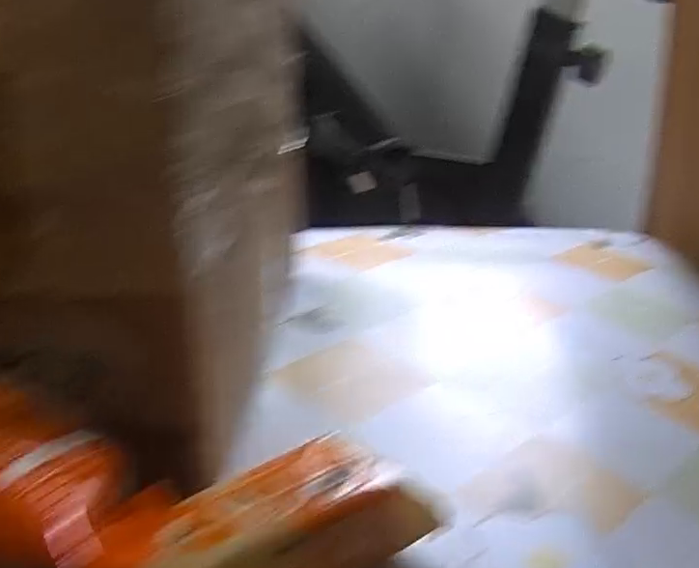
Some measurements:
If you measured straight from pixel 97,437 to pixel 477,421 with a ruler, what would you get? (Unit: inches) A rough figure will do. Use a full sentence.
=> Taking depth into account, pixel 97,437 and pixel 477,421 are 6 inches apart.
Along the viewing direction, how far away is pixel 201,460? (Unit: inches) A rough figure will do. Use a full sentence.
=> Pixel 201,460 has a depth from the camera of 9 inches.
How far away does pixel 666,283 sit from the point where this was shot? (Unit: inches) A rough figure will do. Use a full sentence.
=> The camera is separated from pixel 666,283 by 17 inches.
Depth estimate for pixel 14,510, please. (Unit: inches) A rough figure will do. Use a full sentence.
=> Judging by eye, pixel 14,510 is 5 inches from the camera.
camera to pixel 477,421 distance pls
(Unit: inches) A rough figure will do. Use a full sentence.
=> Pixel 477,421 sits 12 inches from the camera.
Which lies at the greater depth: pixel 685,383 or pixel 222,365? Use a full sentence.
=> From the camera's viewpoint, the farther of pixel 685,383 and pixel 222,365 is pixel 685,383.
